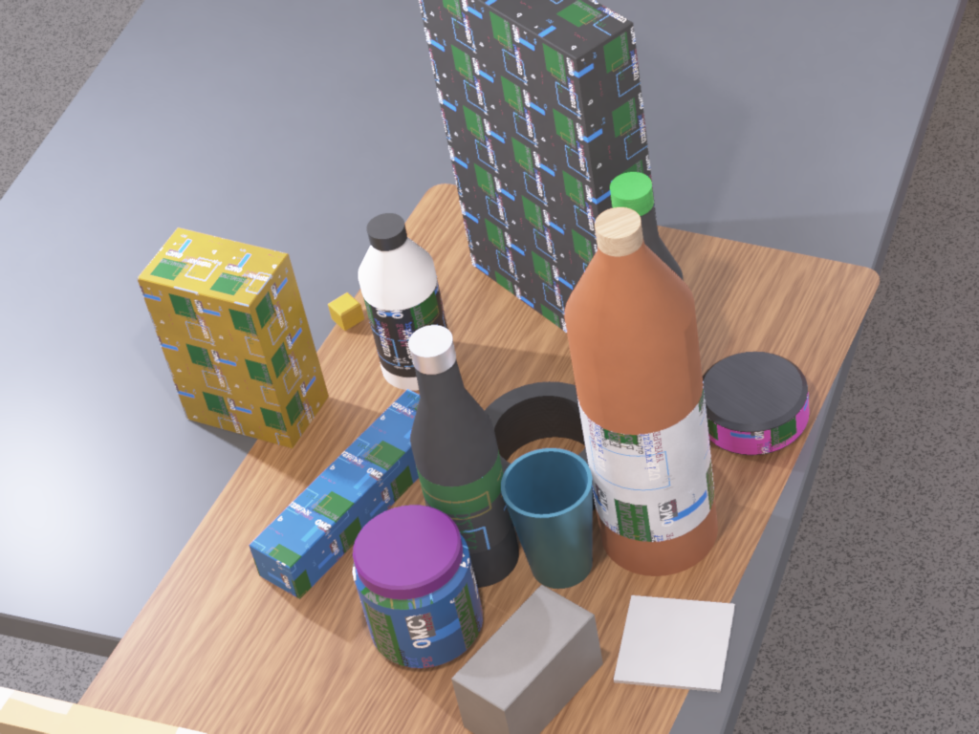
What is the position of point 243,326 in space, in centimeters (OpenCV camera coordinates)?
(-18.7, -3.1, 163.8)

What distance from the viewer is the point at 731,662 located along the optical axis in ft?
4.997

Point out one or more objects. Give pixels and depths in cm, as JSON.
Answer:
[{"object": "cup", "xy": [556, 534], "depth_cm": 153.6}, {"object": "can", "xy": [755, 402], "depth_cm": 164.6}]

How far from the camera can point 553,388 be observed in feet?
5.475

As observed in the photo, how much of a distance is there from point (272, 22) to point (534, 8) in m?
0.640

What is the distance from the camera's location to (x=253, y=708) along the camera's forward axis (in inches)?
61.21

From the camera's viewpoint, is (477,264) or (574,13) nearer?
(574,13)

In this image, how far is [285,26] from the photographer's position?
2137 millimetres

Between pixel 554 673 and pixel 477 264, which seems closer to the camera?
pixel 554 673

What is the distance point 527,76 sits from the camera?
158.4 centimetres

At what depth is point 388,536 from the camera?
1526 mm

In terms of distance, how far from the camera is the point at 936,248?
106.18 inches

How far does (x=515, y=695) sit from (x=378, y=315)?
1.233 feet

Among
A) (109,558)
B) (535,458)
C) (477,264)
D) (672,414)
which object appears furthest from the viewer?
(477,264)

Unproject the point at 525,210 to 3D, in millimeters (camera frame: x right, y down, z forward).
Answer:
(28, -124, 1711)

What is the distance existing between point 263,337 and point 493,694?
0.354 m

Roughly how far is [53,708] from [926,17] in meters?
1.200

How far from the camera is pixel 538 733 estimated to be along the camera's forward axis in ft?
4.928
